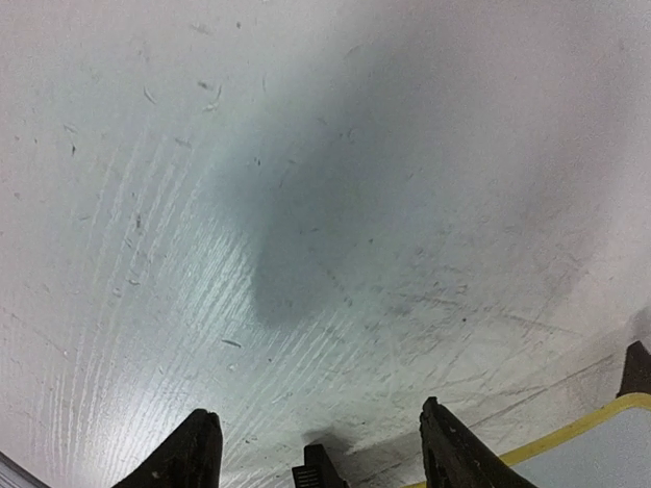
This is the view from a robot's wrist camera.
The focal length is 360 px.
Q: Looking at this photo, what's the depth of the surface at x=206, y=312?
A) 4.7 inches B) 12.2 inches C) 7.6 inches
A: A
Q: Find the distance between the surface at x=31, y=157 and the camera.
A) 1.1 inches B) 0.6 inches C) 2.1 inches D) 3.9 inches
A: D
Q: What's the distance to the surface at x=156, y=112 from the camera position?
A) 3.8 inches B) 2.5 inches C) 5.9 inches
A: A
Q: I want to know how far the surface at x=406, y=276 is from the surface at x=246, y=326.
A) 6.6 inches B) 2.3 inches C) 3.9 inches D) 11.1 inches
A: B
Q: Ranking the surface at x=494, y=140 and the surface at x=246, y=326 by distance from the camera, which comes out farther?
A) the surface at x=246, y=326 B) the surface at x=494, y=140
A: A
Q: Distance, the surface at x=494, y=140 to the surface at x=156, y=112?
A) 1.4 inches B) 2.4 inches C) 4.1 inches
A: C
Q: Give an estimate of the distance between the surface at x=375, y=448 and the surface at x=206, y=312.
A) 8.6 inches B) 3.9 inches C) 18.9 inches
A: B
Q: Hey, which is nearer the camera, the surface at x=406, y=276 or the surface at x=375, y=448?
A) the surface at x=406, y=276 B) the surface at x=375, y=448
A: A
